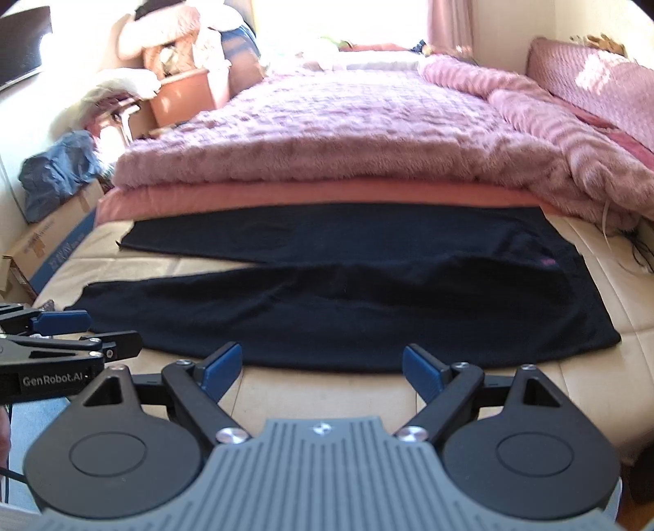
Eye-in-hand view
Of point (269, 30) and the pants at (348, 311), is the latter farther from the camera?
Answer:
No
